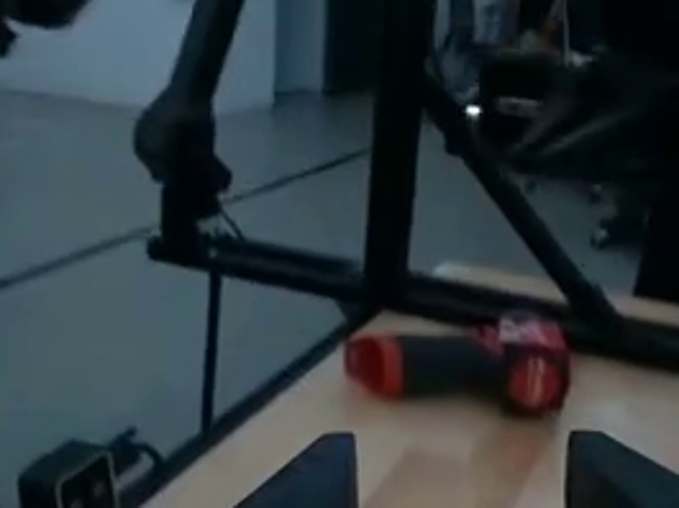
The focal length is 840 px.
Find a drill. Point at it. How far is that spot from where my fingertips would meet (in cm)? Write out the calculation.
Where the fingertips would meet: pixel (464, 464), depth ~ 10.9 cm
Drill: pixel (506, 365), depth ~ 63.5 cm
Ahead = object depth - fingertip depth = 63.5 - 10.9 = 52.6 cm
Right of the fingertips ~ 8.2 cm
Down from the fingertips ~ 1.4 cm
Total distance = sqrt(ahead**2 + right**2 + down**2) = sqrt(52.6**2 + 8.2**2 + 1.4**2) = 53.3 cm
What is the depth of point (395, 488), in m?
0.543
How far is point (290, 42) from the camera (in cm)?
616.7
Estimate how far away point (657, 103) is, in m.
0.393
